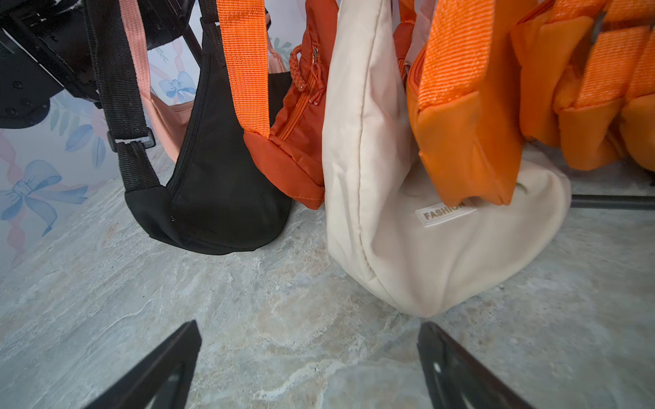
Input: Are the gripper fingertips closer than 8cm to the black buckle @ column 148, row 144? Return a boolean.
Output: False
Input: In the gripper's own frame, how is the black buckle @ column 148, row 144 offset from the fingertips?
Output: Left by 13.6cm, then up by 4.6cm, then forward by 12.5cm
